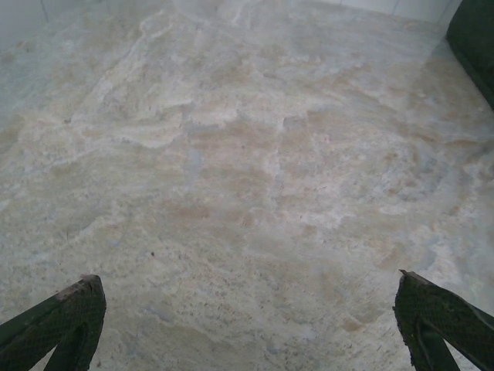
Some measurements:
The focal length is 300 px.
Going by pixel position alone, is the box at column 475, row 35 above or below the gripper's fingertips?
The box at column 475, row 35 appears above the gripper's fingertips in the picture.
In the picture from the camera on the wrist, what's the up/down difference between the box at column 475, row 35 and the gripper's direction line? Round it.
Around 7 centimeters up, I think.
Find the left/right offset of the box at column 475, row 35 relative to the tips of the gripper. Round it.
Approximately 24 centimeters to the right.
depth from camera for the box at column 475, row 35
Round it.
That's 32 centimeters.
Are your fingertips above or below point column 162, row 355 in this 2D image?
In the 2D image, the fingertips are above point column 162, row 355.
